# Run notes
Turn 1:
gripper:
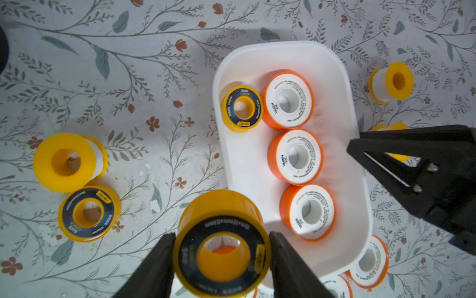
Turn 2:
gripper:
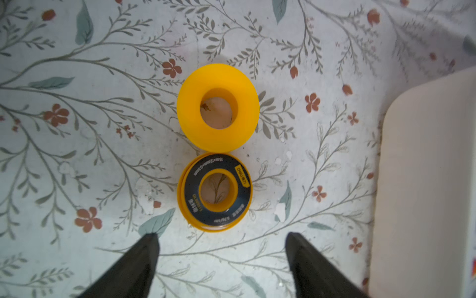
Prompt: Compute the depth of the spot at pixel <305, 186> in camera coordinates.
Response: 16 cm

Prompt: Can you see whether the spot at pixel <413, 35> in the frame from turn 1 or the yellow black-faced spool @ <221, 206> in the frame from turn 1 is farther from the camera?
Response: the spot at pixel <413, 35> in the frame from turn 1

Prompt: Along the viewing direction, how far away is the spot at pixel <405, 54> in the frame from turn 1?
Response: 29 cm

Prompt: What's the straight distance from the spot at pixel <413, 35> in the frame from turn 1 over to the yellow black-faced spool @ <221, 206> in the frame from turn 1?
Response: 46 cm

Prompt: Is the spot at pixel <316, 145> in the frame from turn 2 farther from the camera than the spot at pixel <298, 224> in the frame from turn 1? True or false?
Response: false

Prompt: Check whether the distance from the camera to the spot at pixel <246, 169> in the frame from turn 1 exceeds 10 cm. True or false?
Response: true

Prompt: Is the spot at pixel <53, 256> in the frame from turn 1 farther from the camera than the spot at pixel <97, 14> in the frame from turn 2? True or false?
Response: true

